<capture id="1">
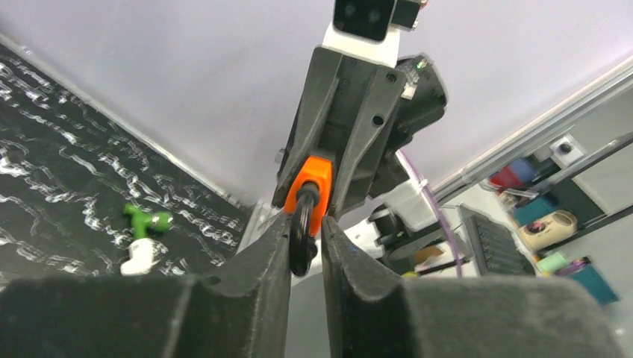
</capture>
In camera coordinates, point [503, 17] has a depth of 57.7cm.
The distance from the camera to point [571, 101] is 63.3cm.
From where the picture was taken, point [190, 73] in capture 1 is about 70.6cm away.
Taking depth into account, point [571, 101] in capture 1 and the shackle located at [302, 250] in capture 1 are 75.3cm apart.
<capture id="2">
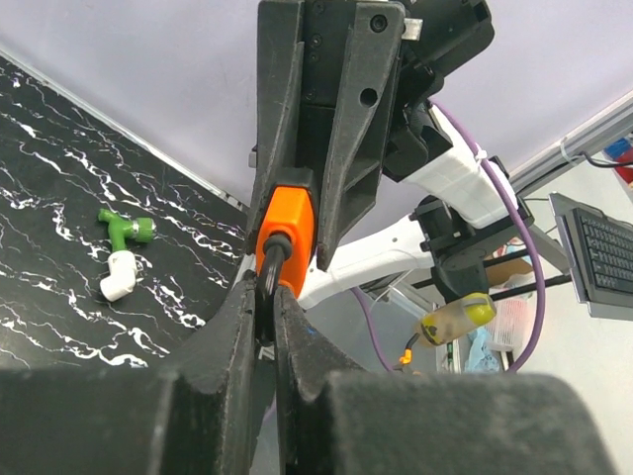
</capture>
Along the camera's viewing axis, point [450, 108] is 71.2cm out.
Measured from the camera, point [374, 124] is 21.8cm away.
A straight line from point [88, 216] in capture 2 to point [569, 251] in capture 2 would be 73.0cm long.
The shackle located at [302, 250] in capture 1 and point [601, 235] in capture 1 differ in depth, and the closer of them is the shackle located at [302, 250] in capture 1.
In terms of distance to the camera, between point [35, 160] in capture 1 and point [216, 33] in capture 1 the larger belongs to point [216, 33] in capture 1.
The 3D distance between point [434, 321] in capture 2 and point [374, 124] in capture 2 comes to 82.1cm.
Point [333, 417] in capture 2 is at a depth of 3.3cm.
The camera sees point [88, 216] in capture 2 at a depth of 62.4cm.
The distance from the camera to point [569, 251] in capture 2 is 67.5cm.
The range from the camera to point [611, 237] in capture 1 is 229.0cm.
